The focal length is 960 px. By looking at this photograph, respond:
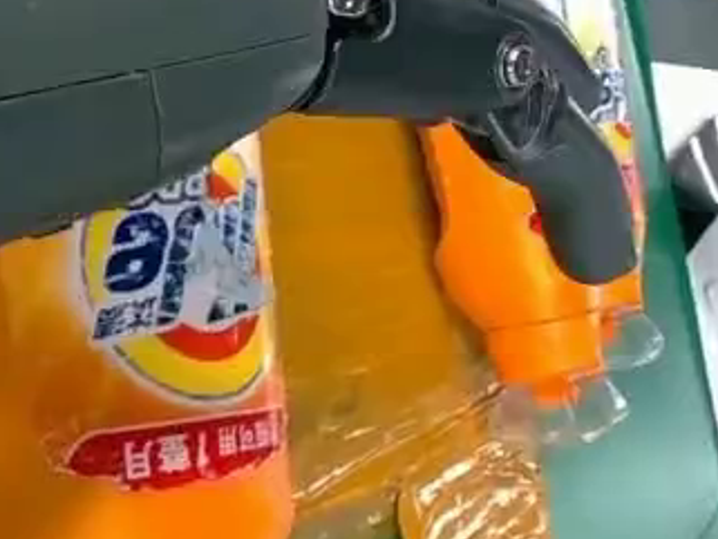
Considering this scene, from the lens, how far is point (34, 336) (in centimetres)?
21.8

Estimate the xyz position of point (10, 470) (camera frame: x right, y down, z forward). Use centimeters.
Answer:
(-7.9, 4.6, 22.5)

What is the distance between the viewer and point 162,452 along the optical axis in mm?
228

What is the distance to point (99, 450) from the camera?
223 millimetres

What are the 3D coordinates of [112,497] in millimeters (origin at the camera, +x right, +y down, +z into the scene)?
(-56, 52, 225)

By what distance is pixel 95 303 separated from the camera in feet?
0.723

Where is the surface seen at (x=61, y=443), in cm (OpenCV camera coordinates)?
(-6.6, 3.9, 22.2)

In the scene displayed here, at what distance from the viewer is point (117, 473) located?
0.225 m

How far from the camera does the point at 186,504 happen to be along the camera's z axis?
0.231 meters

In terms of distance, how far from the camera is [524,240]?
417mm

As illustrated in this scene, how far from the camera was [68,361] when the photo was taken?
22.0cm

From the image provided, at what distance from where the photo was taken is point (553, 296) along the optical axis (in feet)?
1.380
